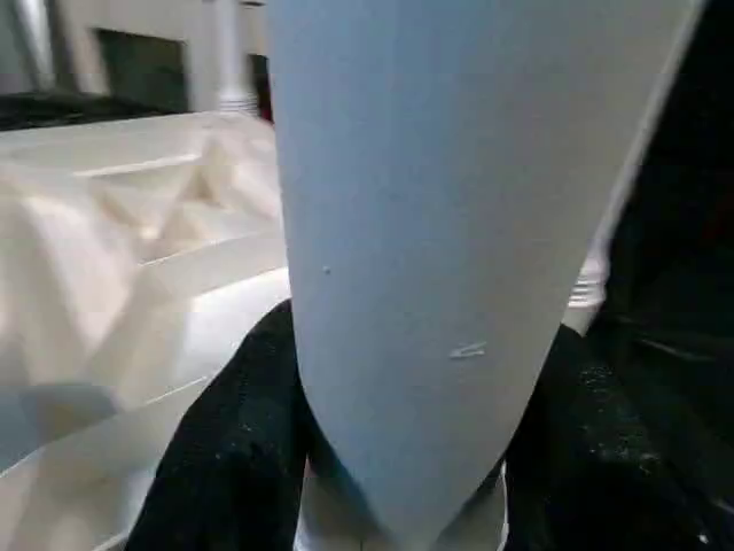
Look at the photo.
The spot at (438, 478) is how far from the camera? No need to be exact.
In this image, the depth of the spot at (438, 478) is roughly 68 millimeters.
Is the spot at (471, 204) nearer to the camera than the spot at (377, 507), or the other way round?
Between the spot at (471, 204) and the spot at (377, 507), the nearer to the camera turns out to be the spot at (471, 204).
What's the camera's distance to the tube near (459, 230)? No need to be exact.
In camera coordinates, the tube near (459, 230) has a depth of 48 millimeters.
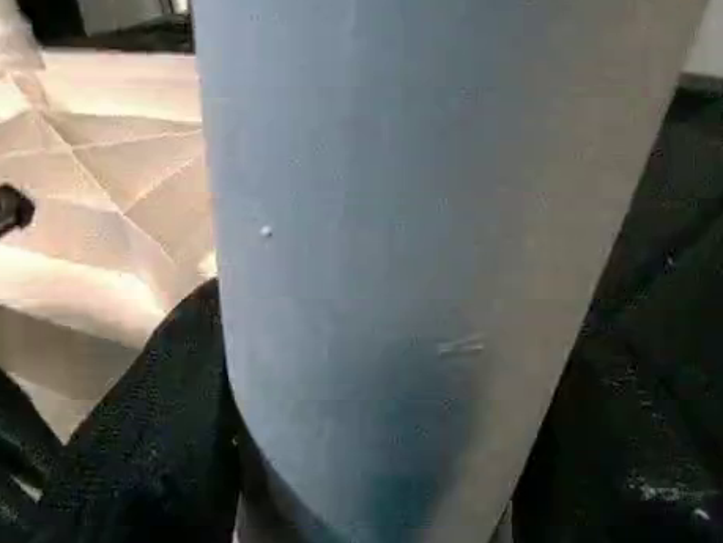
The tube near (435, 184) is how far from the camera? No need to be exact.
In this image, the depth of the tube near (435, 184) is roughly 47 millimeters.
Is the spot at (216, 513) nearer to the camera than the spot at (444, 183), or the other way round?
Between the spot at (216, 513) and the spot at (444, 183), the nearer to the camera turns out to be the spot at (444, 183).
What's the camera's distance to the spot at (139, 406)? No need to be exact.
In camera coordinates, the spot at (139, 406) has a depth of 65 millimeters.
